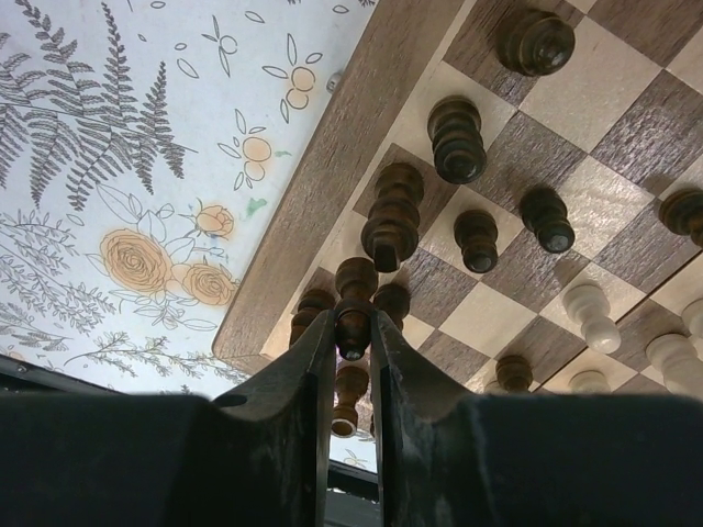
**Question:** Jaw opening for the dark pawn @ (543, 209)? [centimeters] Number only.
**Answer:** 1.3

